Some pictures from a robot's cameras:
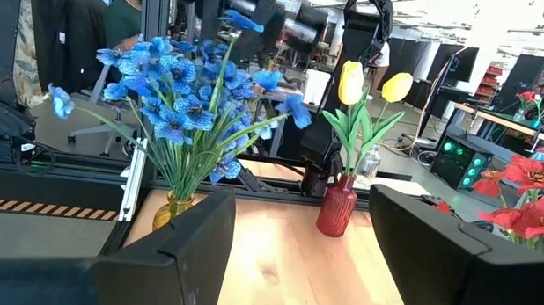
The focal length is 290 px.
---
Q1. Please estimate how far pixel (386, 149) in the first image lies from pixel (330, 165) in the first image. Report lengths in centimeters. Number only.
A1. 366.7

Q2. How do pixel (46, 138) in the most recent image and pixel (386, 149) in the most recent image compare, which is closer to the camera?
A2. pixel (46, 138) in the most recent image

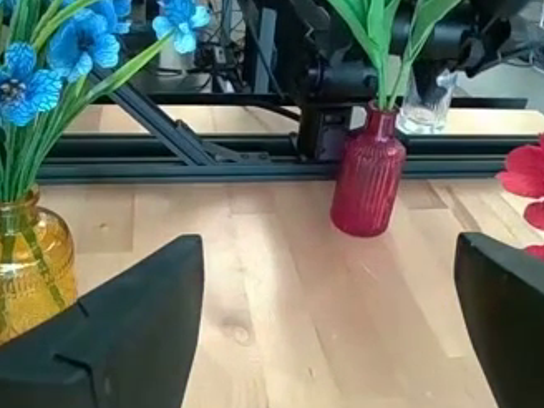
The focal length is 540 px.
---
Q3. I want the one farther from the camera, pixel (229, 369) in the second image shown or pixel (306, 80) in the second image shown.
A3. pixel (306, 80) in the second image shown

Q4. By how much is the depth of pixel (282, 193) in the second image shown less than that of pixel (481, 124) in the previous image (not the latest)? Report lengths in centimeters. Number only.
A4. 287.7

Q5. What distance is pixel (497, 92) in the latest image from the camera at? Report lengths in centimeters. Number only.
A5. 323.2

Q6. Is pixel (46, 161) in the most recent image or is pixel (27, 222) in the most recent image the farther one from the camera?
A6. pixel (46, 161) in the most recent image

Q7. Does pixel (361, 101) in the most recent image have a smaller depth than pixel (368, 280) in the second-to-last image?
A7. No

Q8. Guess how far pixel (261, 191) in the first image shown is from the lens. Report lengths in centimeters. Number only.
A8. 62.2

